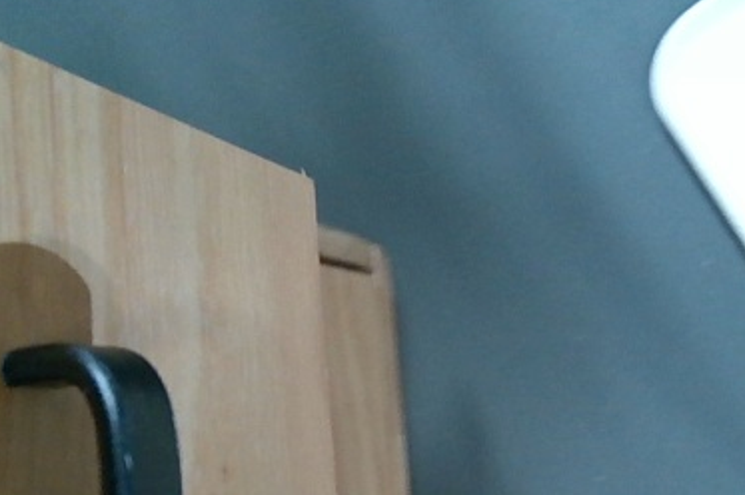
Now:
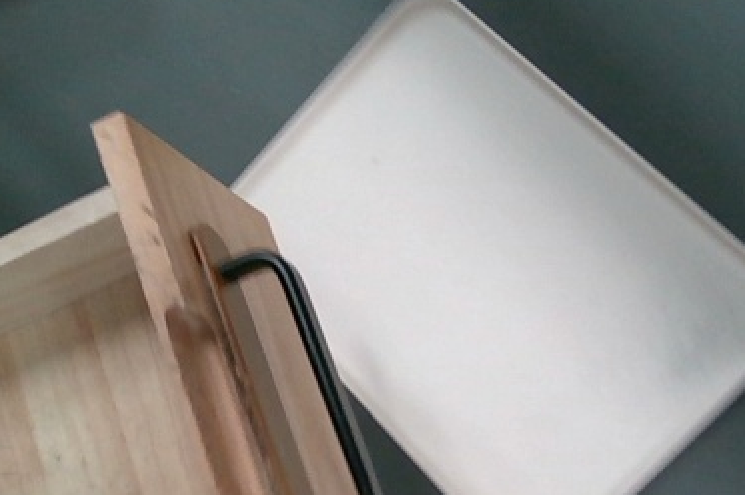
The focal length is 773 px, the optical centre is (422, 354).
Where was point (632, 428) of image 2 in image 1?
out of view
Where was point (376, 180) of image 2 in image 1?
out of view
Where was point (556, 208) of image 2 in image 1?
out of view
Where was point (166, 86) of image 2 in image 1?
out of view
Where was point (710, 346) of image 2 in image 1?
out of view
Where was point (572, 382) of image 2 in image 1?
out of view
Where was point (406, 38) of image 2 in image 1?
out of view
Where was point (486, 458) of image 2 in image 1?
out of view
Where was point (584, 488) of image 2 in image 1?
out of view
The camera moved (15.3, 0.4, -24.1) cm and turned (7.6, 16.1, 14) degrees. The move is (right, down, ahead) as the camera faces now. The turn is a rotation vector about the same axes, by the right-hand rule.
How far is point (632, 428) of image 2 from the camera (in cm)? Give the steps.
Same point in image 1: out of view, so can't triangulate
Depth ≈ 54.4 cm
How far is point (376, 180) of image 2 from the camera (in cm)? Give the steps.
Same point in image 1: out of view, so can't triangulate
Depth ≈ 60.1 cm
